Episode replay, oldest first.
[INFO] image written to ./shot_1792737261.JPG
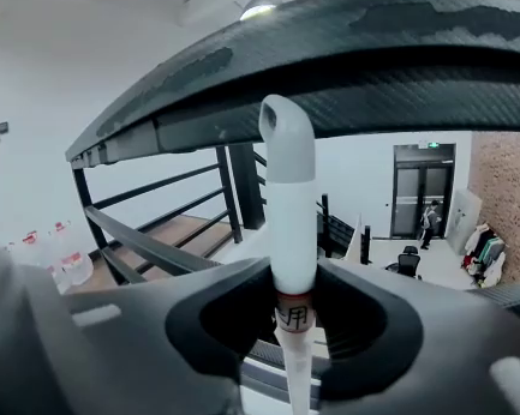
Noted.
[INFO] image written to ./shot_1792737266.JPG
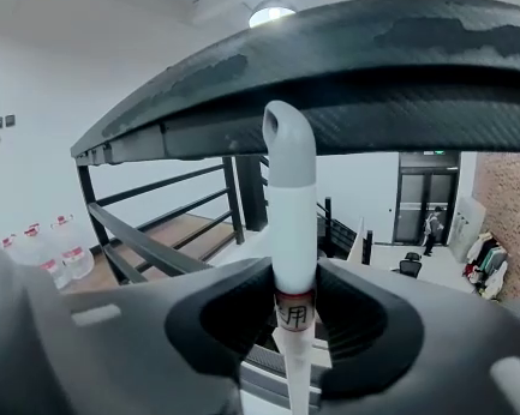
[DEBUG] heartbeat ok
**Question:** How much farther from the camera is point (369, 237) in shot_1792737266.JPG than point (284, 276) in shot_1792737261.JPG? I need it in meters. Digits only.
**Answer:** 4.03

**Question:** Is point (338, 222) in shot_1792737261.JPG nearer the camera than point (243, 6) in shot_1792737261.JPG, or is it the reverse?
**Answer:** point (243, 6) in shot_1792737261.JPG

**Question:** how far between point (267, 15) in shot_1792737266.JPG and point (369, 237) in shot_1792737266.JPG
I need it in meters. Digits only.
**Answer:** 4.84

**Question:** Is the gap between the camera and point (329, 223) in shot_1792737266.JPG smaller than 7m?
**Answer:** Yes

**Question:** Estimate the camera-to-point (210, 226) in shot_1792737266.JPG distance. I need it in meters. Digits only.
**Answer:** 1.24

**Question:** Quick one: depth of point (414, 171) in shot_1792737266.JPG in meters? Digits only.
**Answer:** 3.97

